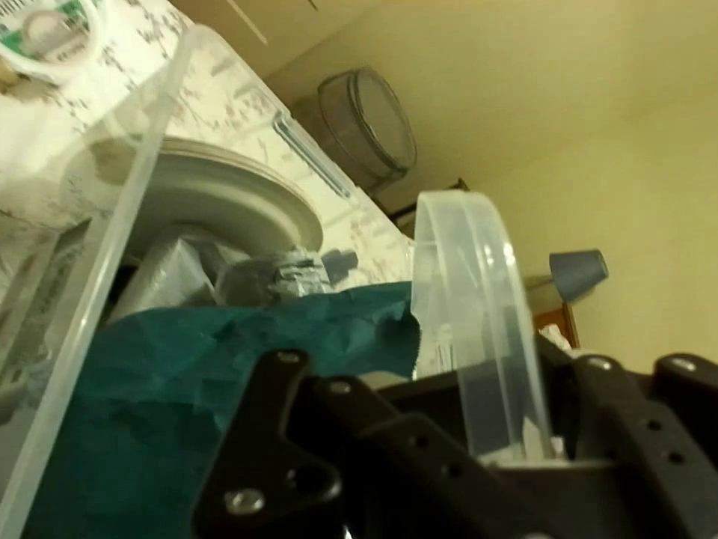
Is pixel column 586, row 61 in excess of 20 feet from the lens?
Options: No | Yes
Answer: No
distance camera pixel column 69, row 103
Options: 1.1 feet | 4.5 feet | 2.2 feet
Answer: 2.2 feet
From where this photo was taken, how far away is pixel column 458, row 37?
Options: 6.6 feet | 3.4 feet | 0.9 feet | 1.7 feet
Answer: 6.6 feet
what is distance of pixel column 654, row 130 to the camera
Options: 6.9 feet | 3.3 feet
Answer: 6.9 feet
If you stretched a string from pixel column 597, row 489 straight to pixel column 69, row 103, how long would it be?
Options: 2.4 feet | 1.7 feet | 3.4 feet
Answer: 2.4 feet
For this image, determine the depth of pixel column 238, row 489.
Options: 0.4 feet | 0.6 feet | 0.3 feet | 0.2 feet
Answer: 0.3 feet
